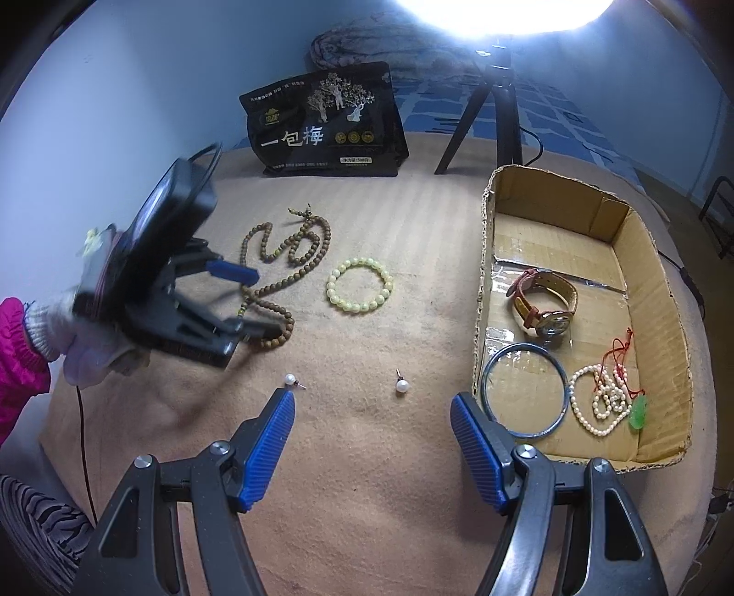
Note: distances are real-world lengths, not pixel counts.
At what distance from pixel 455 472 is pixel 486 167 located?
1.257 ft

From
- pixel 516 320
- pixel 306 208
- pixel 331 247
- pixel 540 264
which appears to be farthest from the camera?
pixel 306 208

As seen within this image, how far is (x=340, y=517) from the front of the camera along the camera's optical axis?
0.155 metres

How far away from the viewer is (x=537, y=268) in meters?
0.206

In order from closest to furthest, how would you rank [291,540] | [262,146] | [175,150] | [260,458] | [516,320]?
[260,458] < [291,540] < [516,320] < [262,146] < [175,150]

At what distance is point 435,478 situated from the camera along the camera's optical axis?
0.529 ft

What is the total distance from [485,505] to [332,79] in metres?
0.460

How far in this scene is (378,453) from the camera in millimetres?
176

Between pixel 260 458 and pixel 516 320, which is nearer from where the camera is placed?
pixel 260 458

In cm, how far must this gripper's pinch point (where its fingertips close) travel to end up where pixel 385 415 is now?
6.9

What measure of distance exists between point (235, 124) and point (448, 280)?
30.21 inches

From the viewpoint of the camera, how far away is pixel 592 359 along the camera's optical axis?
174 mm

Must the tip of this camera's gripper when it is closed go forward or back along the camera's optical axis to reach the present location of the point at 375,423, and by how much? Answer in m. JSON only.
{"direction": "forward", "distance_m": 0.059}

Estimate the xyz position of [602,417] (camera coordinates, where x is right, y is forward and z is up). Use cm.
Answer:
(17.1, 14.5, -7.3)

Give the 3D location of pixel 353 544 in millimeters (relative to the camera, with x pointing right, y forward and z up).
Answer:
(-11, 144, -151)

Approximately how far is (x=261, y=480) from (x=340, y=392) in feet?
0.431

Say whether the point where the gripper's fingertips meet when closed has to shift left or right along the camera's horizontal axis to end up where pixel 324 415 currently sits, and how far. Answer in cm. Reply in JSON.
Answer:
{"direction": "left", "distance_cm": 3.4}

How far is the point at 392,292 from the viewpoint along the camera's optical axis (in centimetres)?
24.5

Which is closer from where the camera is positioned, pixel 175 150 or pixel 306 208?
pixel 306 208

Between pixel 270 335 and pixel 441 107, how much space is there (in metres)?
0.680

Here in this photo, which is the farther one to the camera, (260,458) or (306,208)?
(306,208)

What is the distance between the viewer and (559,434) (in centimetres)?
15.2

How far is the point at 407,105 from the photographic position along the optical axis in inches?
22.03

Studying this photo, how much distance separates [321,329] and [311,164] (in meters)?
0.280

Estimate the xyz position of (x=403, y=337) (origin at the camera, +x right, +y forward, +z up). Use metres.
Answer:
(0.027, 0.220, -0.015)

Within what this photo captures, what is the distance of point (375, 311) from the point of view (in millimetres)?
238

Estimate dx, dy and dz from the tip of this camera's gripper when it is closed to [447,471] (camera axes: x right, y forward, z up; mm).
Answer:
(50, 33, -64)
